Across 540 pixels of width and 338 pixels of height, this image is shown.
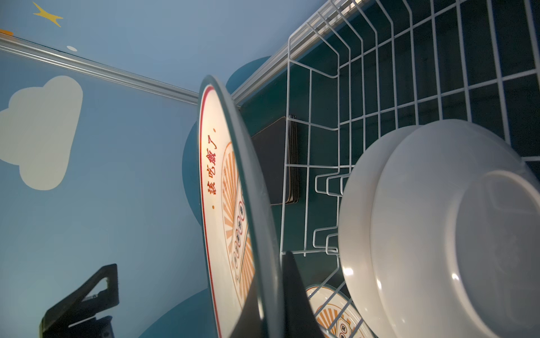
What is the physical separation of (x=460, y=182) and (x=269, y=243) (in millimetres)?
154

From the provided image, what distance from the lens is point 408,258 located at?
129 mm

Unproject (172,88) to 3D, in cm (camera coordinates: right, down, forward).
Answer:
(-37.8, -23.8, 72.0)

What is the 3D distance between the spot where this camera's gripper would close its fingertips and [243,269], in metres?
0.06

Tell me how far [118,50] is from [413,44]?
0.71 m

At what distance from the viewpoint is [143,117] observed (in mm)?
679

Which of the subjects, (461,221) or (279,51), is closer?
(461,221)

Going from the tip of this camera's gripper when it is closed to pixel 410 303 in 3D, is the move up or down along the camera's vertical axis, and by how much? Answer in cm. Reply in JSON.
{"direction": "down", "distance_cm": 4.3}

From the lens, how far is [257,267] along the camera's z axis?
6.5cm

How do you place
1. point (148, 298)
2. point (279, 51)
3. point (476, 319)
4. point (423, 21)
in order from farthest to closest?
1. point (148, 298)
2. point (279, 51)
3. point (423, 21)
4. point (476, 319)

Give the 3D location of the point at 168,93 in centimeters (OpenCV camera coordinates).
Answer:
(-39.4, -21.8, 72.3)

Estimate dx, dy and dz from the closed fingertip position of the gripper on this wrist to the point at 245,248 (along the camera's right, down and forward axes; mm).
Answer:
(-18, 13, 44)

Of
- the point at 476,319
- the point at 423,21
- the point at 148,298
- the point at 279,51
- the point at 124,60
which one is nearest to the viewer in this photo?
the point at 476,319

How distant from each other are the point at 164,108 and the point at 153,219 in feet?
1.25

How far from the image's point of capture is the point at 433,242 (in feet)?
0.42

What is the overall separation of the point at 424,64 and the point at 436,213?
23.5cm

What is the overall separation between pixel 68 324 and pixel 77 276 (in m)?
0.49

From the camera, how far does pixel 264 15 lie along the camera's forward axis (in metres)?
0.41

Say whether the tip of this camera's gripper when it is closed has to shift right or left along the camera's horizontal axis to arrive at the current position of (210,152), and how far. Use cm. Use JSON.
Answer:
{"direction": "left", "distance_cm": 5.7}

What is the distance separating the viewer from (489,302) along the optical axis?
0.12 m

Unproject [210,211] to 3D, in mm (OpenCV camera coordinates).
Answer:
(-65, 56, 202)

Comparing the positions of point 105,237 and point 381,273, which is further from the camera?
point 105,237

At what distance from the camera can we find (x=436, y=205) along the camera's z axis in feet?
0.44

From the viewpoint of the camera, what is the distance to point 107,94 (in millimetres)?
629

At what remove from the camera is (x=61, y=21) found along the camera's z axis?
0.45m

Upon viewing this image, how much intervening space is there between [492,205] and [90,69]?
0.91m
